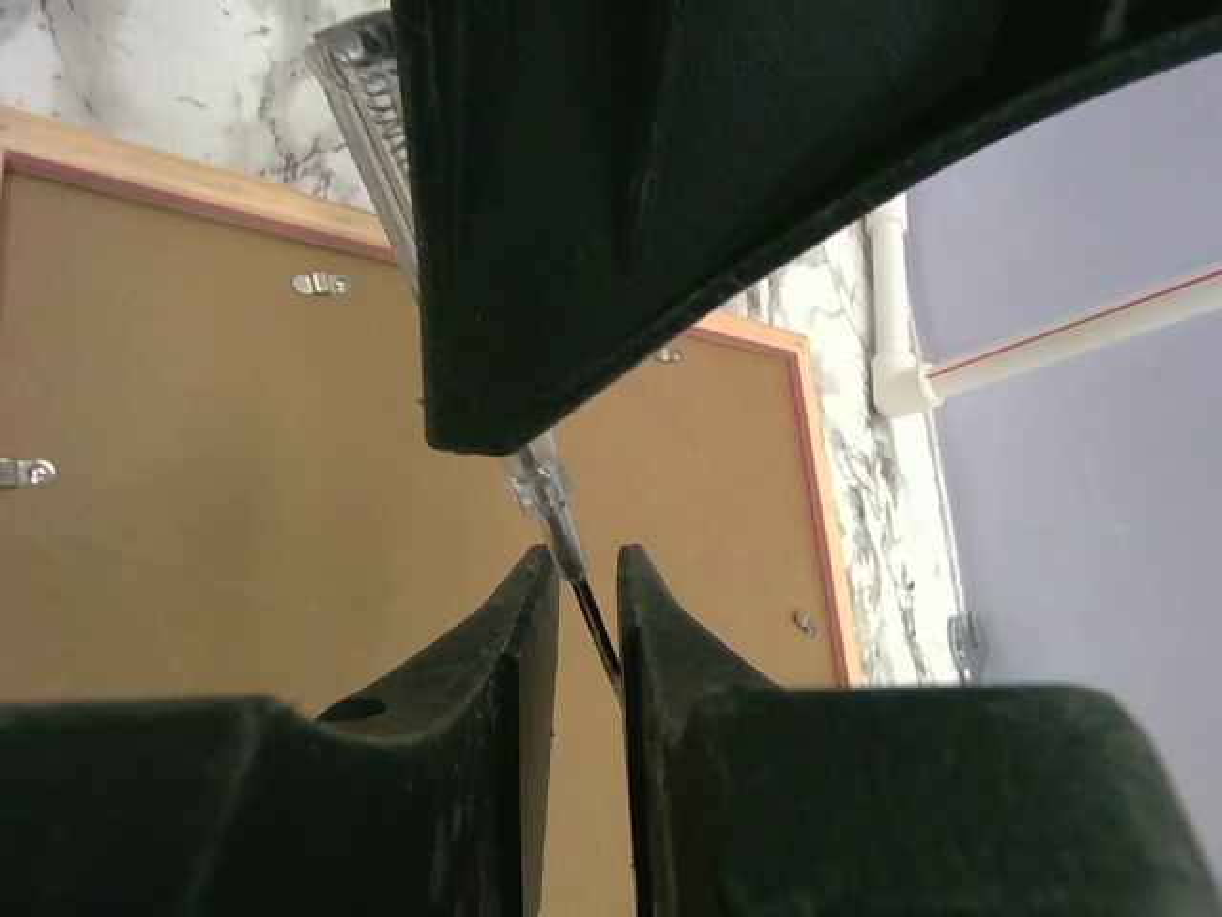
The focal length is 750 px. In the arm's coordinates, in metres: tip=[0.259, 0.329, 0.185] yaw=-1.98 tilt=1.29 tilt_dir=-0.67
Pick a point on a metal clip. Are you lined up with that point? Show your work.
Metal clip: pixel (20, 472)
Where the gripper would land if lowered vertically: (306, 632)
Offset right in the picture ≈ -0.090 m
Offset up in the picture ≈ 0.042 m
Picture right, in the arm's axes = (cos(yaw), sin(yaw)) = (cos(-1.98), sin(-1.98)) = (-0.398, -0.917)
Picture up, in the arm's axes = (-sin(yaw), cos(yaw)) = (0.917, -0.398)
Move = offset right × picture right + offset up × picture up = -0.090 × (-0.398, -0.917) + 0.042 × (0.917, -0.398) = (0.074, 0.066) m
Target = tip + move = (0.259, 0.329) + (0.074, 0.066) = (0.333, 0.395) m
Distance to move = √(0.074² + 0.066²) = 0.099 m
Lined up (within 0.02 m)? 0.099 ≥ 0.02, so no
